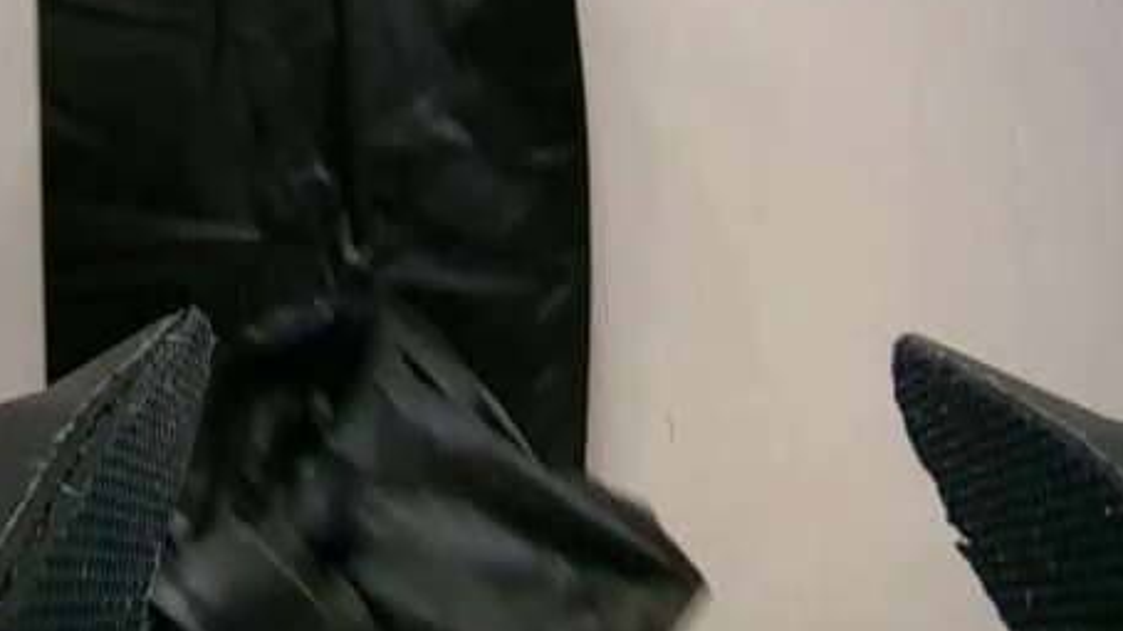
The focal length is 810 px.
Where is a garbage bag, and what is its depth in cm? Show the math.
Pixel: (312, 87)
Opposite edges: (43, 97), (582, 97)
Apparent size = 582 - 43 = 539 px
Actual size ≈ 29.0 cm
Distance from the camera = focal length * actual size / apparent size = 810 * 29.0 / 539 = 43.6 cm
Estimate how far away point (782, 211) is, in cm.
48.1
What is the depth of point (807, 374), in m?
0.484
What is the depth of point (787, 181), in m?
0.479
